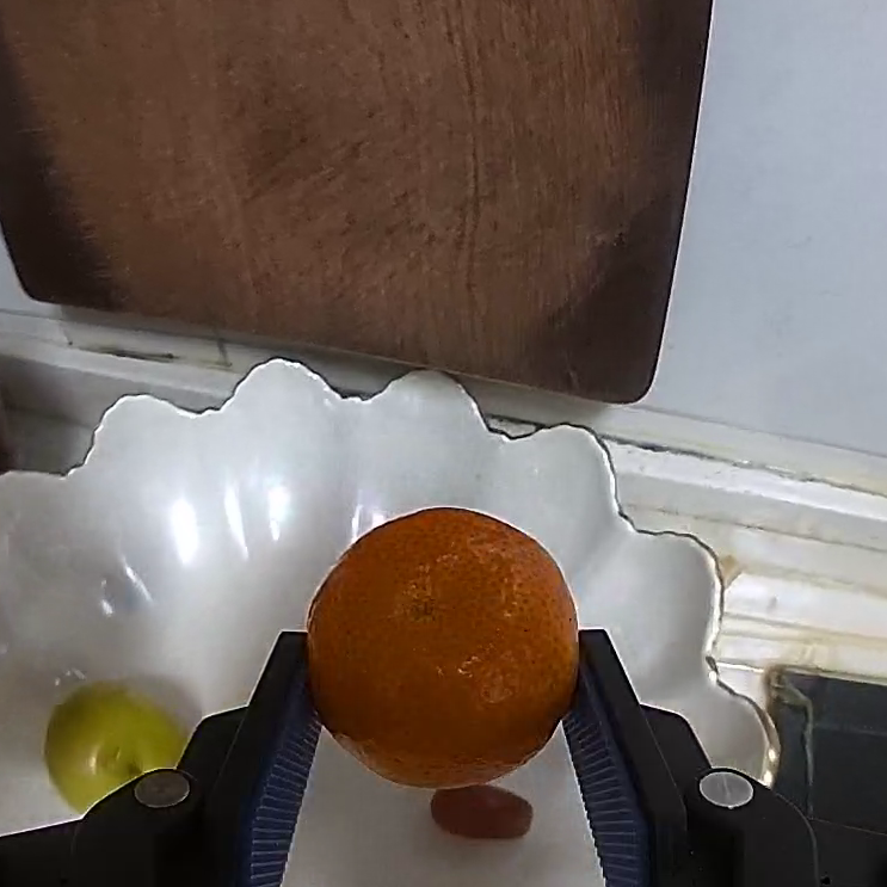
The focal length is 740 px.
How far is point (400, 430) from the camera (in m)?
0.279
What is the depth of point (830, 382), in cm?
23.5
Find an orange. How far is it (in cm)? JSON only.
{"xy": [444, 646], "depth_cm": 9.9}
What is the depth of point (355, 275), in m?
0.226
